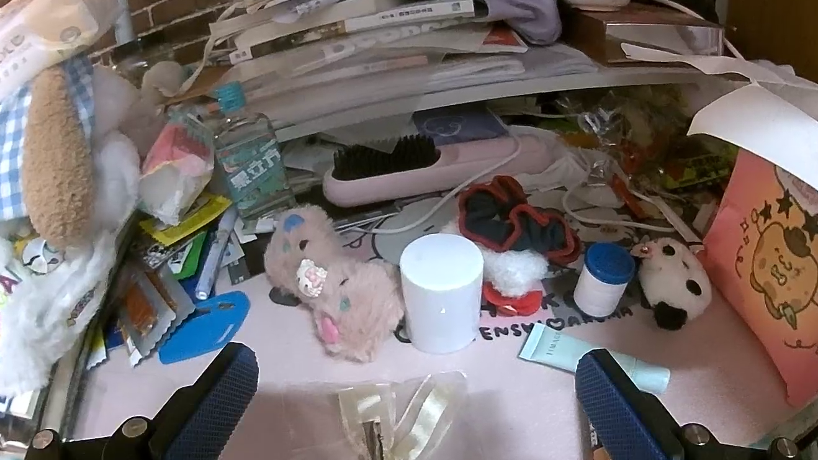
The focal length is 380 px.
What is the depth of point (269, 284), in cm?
24.5
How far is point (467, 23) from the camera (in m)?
0.35
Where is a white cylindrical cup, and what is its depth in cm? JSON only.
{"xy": [438, 266], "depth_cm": 17.7}
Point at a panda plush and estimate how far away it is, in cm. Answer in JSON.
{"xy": [676, 286], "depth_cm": 18.5}
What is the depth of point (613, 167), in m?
0.32
